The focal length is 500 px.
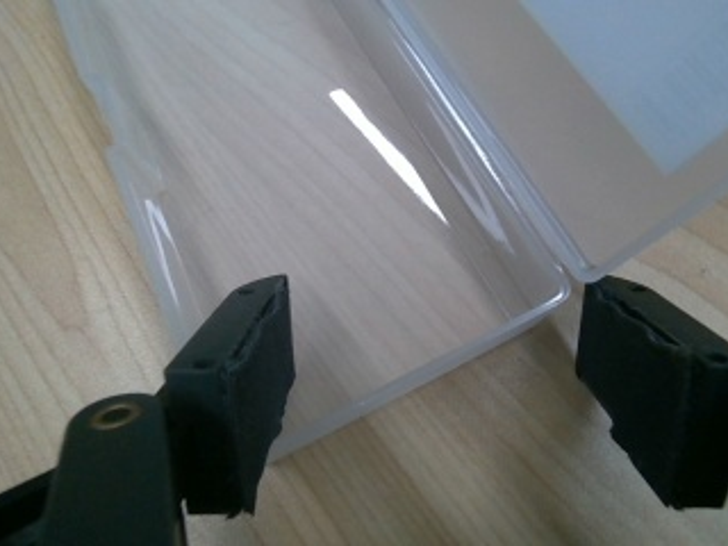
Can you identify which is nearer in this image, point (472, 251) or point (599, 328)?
point (599, 328)

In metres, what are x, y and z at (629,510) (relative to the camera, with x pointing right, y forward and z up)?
(0.052, 0.094, -0.047)

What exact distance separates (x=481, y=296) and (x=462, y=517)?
0.046m

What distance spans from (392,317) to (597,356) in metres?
0.045

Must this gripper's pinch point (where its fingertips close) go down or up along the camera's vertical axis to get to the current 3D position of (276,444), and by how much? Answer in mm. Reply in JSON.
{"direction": "down", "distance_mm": 29}

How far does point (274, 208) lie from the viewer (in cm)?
12.4

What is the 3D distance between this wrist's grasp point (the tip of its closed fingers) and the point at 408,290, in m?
0.007

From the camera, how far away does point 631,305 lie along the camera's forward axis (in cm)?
7.5

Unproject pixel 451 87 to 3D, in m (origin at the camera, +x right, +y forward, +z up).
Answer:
(0.024, 0.134, 0.051)

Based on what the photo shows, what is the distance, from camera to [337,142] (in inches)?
5.11

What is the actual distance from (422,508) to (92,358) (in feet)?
0.257

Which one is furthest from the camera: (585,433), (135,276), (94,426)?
(135,276)

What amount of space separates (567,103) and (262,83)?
0.084 m

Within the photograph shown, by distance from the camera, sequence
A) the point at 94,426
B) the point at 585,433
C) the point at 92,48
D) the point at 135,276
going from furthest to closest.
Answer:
the point at 92,48 > the point at 135,276 > the point at 585,433 > the point at 94,426

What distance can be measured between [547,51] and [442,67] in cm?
3.1

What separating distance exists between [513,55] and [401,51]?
32 mm

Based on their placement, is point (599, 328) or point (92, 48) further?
point (92, 48)

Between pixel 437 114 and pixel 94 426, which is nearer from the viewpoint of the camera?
pixel 94 426

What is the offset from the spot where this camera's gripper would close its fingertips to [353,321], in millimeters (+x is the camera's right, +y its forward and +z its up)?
(-18, 0, -5)

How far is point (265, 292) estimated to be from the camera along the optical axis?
8.4 centimetres

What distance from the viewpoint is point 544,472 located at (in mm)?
98

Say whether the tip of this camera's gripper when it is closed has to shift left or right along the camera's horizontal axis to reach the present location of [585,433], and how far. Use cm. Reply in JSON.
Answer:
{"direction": "right", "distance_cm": 3.0}

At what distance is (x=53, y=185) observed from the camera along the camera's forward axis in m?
0.131

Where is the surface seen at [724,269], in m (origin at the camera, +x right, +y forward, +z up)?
(0.085, 0.110, 0.001)

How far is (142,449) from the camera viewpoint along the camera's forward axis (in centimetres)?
5.8

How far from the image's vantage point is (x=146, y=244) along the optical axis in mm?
123

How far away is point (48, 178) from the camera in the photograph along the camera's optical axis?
0.431 ft
